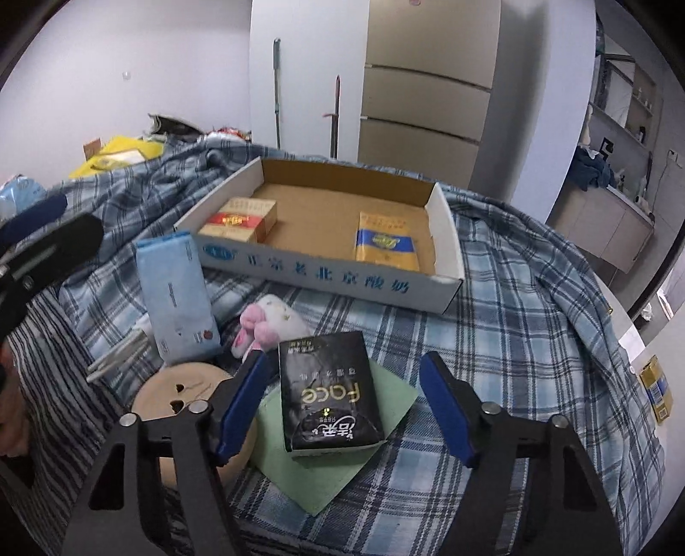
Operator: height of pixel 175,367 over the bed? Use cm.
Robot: About 1.8 centimetres
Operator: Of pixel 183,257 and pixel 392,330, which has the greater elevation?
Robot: Pixel 183,257
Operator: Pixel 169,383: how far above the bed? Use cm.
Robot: About 1.9 centimetres
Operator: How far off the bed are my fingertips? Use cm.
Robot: About 3.8 centimetres
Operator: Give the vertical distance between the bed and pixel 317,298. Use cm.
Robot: About 0.0 centimetres
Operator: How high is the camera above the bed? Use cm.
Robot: About 15.6 centimetres
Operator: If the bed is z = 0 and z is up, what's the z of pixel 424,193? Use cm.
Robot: About 2.2 centimetres
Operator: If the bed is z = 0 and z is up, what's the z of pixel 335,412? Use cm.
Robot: About 3.1 centimetres
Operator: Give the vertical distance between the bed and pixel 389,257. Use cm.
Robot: About 1.9 centimetres
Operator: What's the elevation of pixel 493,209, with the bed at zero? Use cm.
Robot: About 2.6 centimetres
